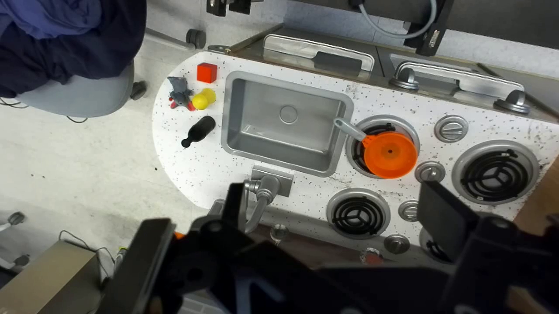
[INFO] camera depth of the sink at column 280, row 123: 713 mm
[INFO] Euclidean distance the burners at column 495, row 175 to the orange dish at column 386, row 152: 194 mm
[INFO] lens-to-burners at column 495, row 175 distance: 575 mm
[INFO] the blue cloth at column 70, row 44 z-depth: 697 mm
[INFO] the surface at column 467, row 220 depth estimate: 125 mm
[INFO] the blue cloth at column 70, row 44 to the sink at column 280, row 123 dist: 486 mm
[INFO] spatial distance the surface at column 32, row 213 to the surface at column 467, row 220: 2276 mm
